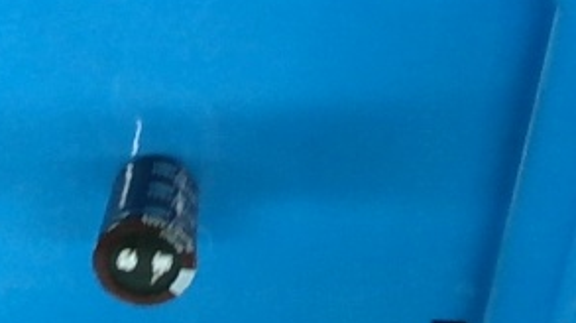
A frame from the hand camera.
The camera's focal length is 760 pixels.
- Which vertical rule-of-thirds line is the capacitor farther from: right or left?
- right
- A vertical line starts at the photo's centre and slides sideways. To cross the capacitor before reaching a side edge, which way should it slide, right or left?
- left
